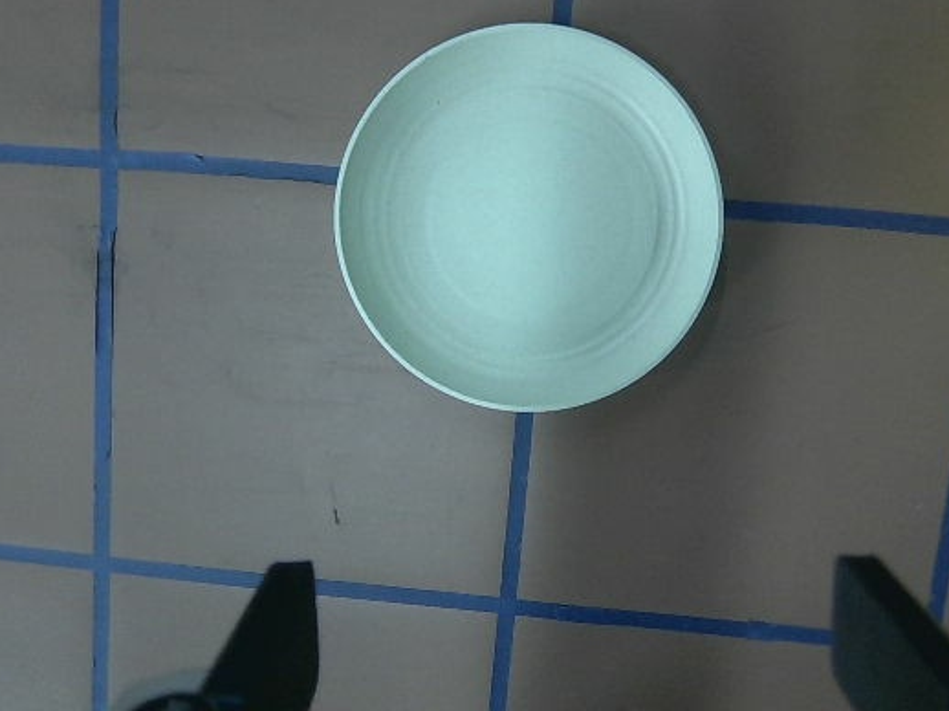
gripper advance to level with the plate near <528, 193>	12.0 inches
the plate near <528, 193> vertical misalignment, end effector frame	2.7 inches up
